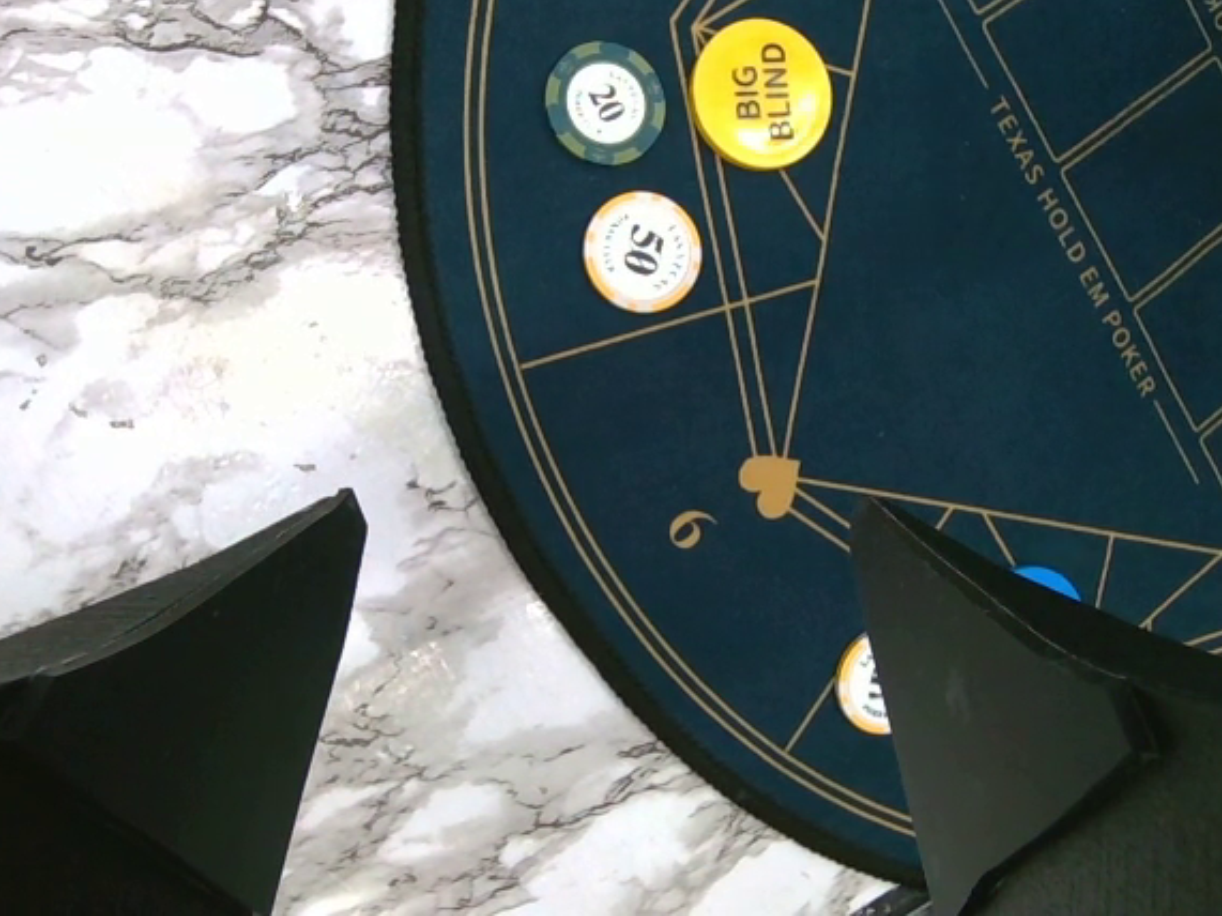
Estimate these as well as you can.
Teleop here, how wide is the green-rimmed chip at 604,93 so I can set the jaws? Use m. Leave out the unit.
0.040
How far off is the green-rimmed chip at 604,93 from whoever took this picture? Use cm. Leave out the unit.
27.5
